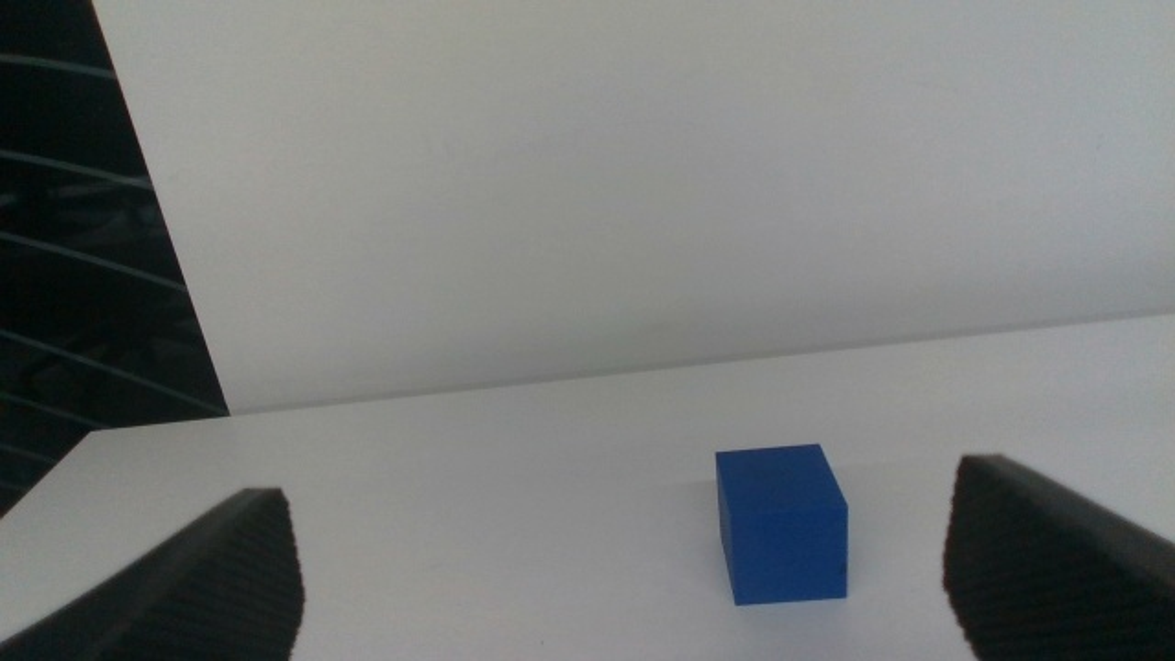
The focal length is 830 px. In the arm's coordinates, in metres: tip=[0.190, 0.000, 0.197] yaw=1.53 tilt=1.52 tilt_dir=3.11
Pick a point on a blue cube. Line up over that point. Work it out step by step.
Blue cube: at (783, 526)
Where the gripper would land: below the image
Offset right in the image ≈ 0.065 m
Offset up in the image ≈ 0.190 m
Image right, in the arm's axes = (cos(yaw), sin(yaw)) = (cos(1.53), sin(1.53)) = (0.041, 0.999)
Image up, in the arm's axes = (-sin(yaw), cos(yaw)) = (-0.999, 0.041)
Move = offset right × image right + offset up × image up = 0.065 × (0.041, 0.999) + 0.190 × (-0.999, 0.041) = (-0.187, 0.073) m
Target = tip + move = (0.190, 0.000) + (-0.187, 0.073) = (0.003, 0.073) m
Length of the move = √((-0.187)² + 0.073²) = 0.201 m
Lined up already (within 0.02 m)? 0.201 ≥ 0.02, so no
